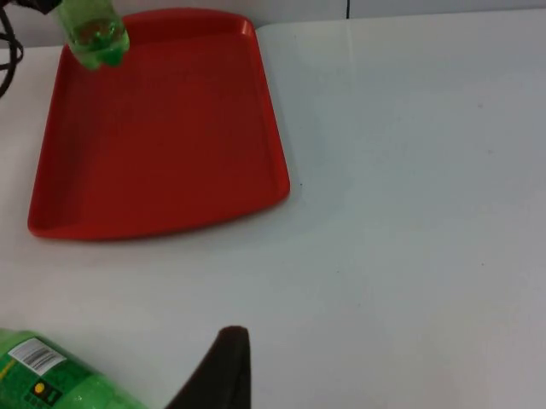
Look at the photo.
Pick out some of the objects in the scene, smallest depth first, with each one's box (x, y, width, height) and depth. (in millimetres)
1. green plastic bottle: [0, 329, 146, 80]; 355 mm
2. green plastic bottle: [56, 0, 74, 70]; 503 mm
3. red tray: [28, 9, 261, 230]; 587 mm

